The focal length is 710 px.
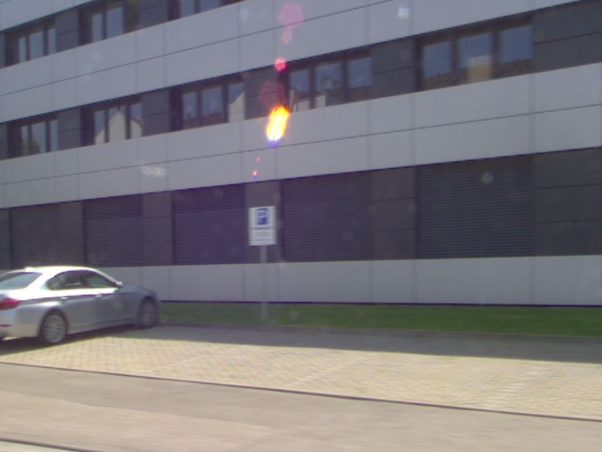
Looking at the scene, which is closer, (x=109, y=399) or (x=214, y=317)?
(x=109, y=399)

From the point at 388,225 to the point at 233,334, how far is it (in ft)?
19.7

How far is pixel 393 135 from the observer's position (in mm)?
18674

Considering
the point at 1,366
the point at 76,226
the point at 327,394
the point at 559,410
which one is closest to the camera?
the point at 559,410

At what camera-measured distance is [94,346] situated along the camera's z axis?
1307cm

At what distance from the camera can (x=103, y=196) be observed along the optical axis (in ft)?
77.2

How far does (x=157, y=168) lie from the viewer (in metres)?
22.4

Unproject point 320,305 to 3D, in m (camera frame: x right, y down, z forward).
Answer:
(0.51, 2.09, 19.53)

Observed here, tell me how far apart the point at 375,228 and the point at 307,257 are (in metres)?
2.17

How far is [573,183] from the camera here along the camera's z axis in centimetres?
1676

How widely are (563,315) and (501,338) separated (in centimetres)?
300

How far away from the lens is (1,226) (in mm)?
26301

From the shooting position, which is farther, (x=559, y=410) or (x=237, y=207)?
(x=237, y=207)

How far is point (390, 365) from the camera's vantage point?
1044 cm

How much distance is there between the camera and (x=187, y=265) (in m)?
22.0

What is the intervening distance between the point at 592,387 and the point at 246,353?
538 centimetres

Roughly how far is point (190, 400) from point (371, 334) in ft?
19.7

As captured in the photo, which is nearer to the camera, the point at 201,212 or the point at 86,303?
the point at 86,303

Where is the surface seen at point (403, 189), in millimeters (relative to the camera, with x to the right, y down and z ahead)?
(2529, -869, 18674)

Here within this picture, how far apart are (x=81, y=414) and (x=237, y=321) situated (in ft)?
26.6

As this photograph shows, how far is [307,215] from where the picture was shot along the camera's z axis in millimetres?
20055

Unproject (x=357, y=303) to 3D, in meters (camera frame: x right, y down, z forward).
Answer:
(1.43, 1.95, 18.93)

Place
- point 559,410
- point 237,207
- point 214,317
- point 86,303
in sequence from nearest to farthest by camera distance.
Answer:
point 559,410, point 86,303, point 214,317, point 237,207
